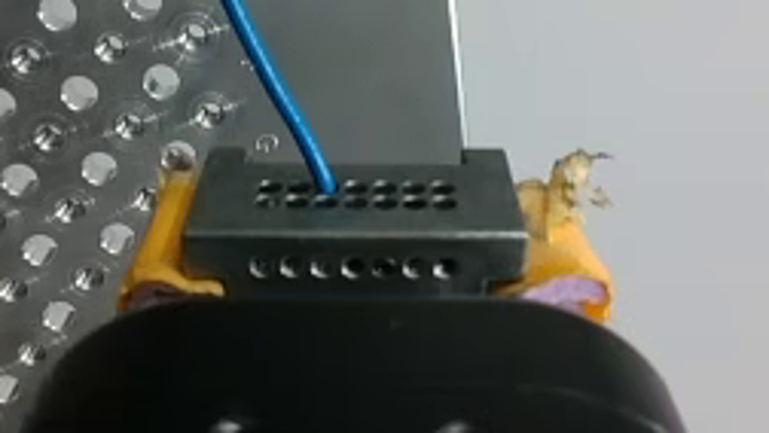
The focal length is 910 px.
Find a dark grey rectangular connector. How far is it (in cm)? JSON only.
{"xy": [419, 227], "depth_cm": 12.0}
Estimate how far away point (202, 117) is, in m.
0.227
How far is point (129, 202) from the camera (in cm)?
23.4
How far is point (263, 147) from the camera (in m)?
0.231
